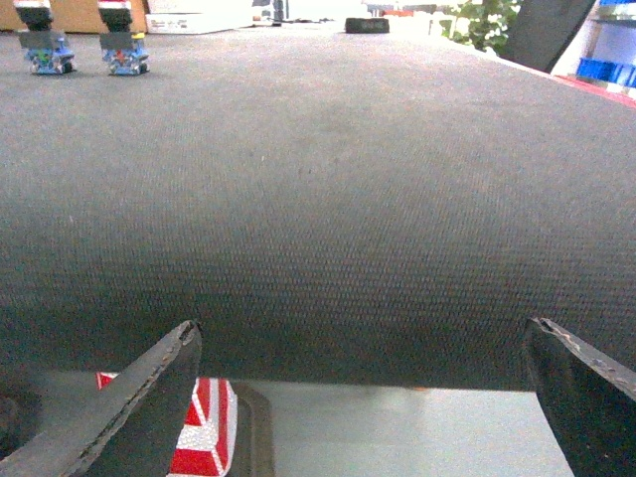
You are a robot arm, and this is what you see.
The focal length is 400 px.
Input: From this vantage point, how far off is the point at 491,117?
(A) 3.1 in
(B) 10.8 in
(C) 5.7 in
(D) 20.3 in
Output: B
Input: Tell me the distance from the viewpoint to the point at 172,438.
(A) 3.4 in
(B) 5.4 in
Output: A
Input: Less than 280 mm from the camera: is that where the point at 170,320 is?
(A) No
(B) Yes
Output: B
